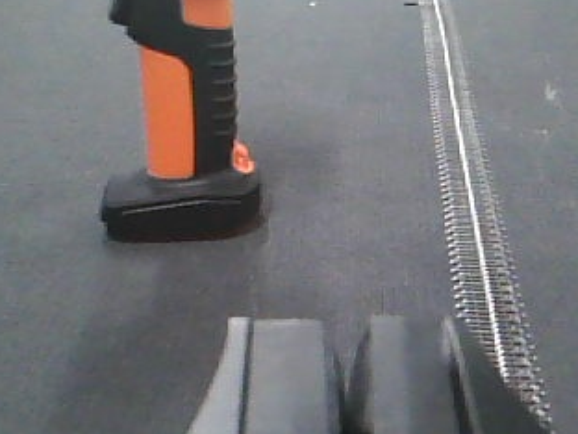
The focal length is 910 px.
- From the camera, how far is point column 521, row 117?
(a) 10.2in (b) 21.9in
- b
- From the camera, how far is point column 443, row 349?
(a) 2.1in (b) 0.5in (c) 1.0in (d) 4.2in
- d
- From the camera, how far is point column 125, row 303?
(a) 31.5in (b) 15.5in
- b
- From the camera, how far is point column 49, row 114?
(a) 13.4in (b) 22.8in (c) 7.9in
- b
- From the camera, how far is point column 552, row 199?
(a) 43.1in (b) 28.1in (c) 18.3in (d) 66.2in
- c
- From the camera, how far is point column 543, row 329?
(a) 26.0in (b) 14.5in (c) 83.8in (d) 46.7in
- b
